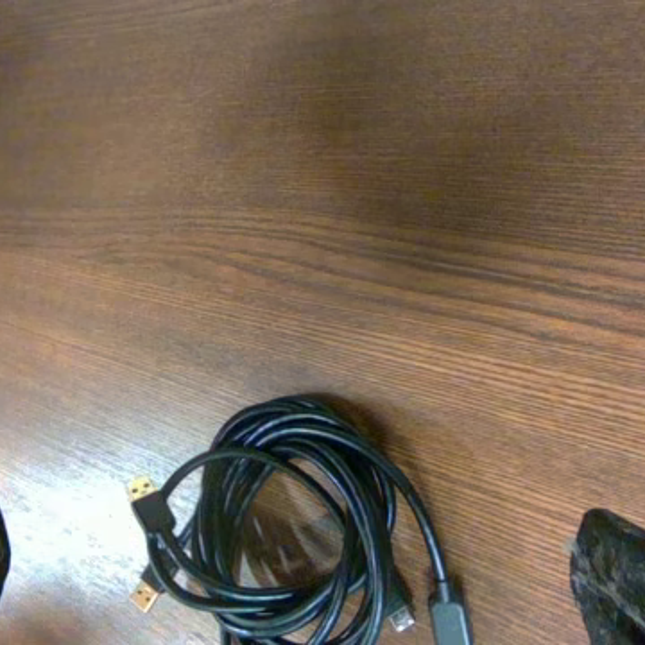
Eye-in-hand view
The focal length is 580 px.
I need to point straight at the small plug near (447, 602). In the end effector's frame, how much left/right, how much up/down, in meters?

Move the gripper 0.060 m right and 0.128 m down.

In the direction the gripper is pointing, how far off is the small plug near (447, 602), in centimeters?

It's 9.4 cm.

